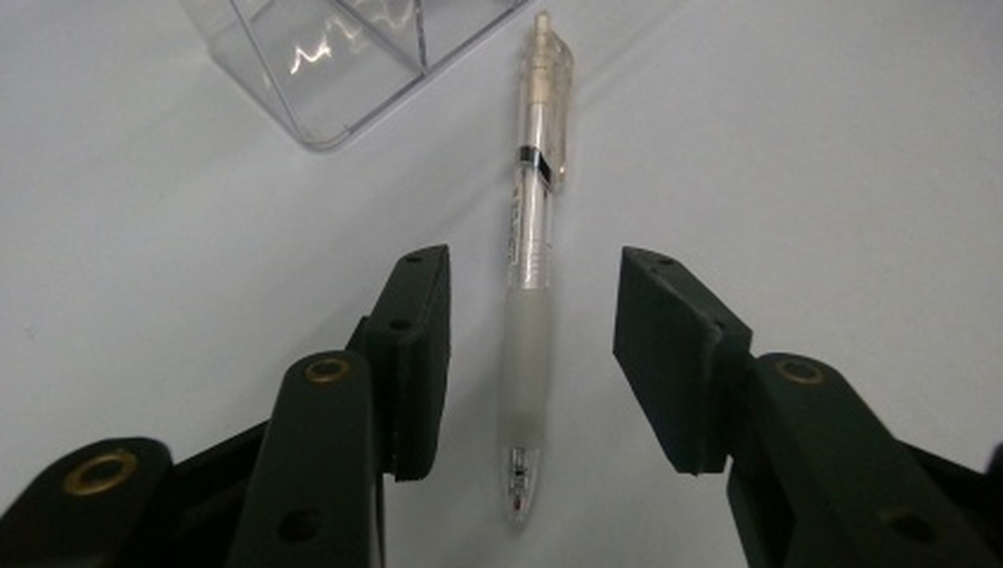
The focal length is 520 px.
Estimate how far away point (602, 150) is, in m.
0.158
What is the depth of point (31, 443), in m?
0.123
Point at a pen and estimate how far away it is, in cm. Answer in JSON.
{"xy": [547, 62], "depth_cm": 16.1}
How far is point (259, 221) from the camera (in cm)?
14.5
